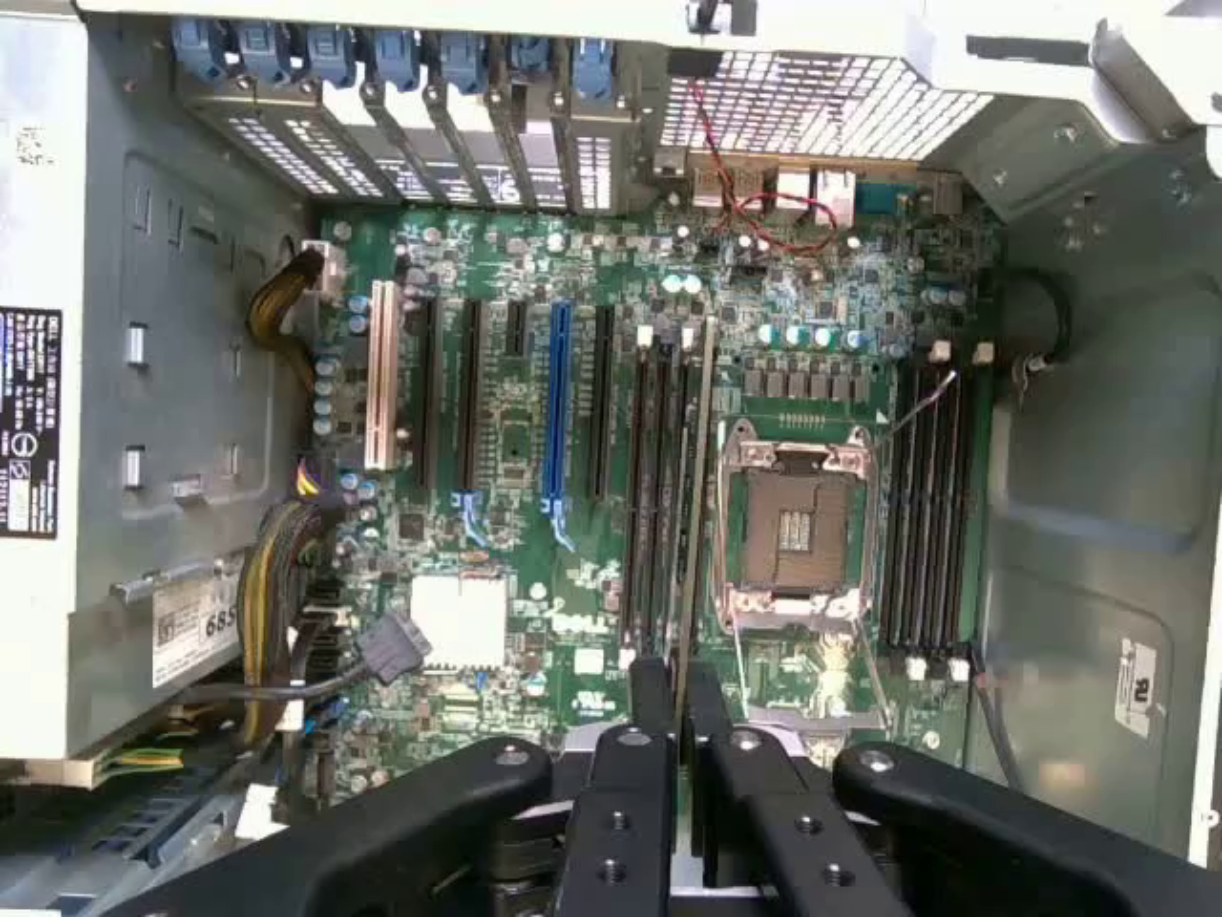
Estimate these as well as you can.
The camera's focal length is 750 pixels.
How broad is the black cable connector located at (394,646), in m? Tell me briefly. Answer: Probably around 0.023 m.
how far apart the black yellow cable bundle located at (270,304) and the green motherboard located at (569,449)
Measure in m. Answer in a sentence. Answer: I get 0.142 m.
